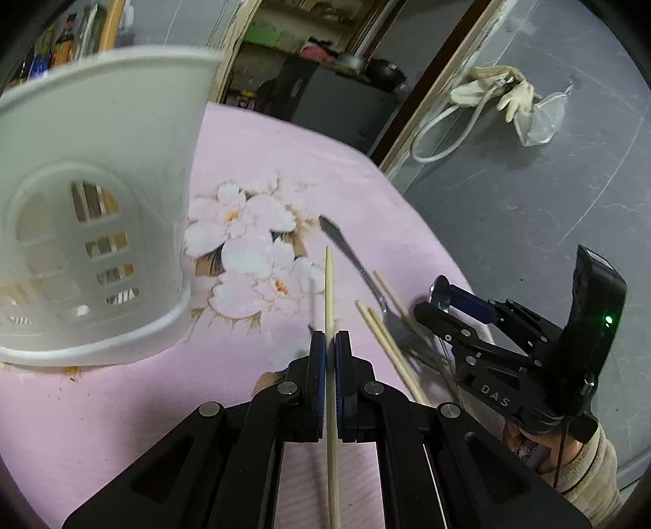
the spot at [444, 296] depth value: 20.4 cm.
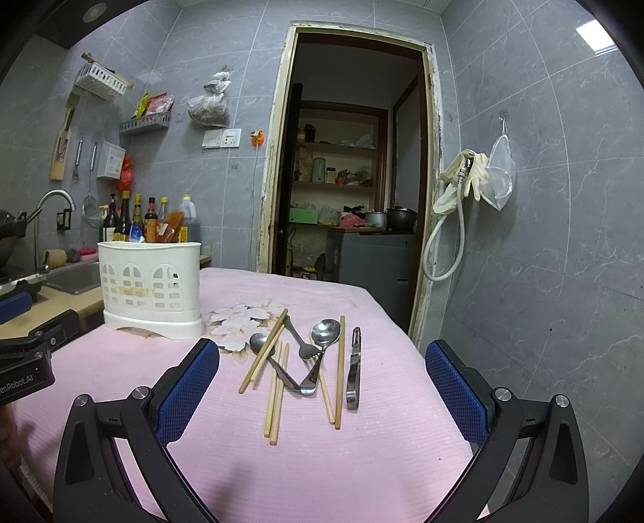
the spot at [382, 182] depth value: 210.2 cm.
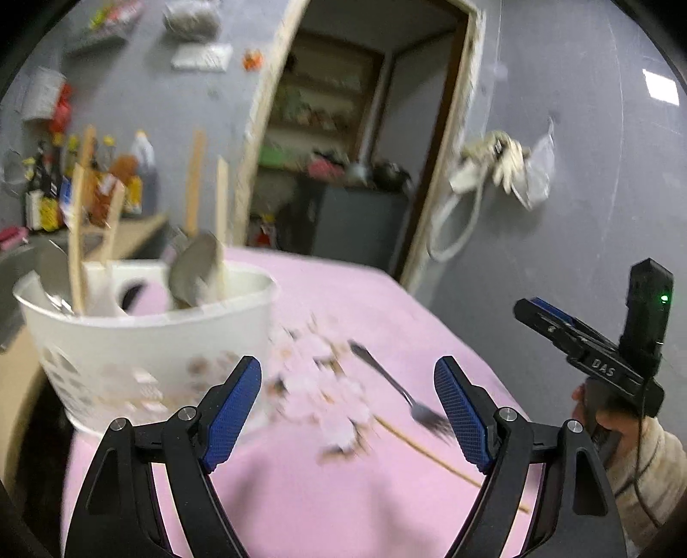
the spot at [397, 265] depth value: 119.0 cm.
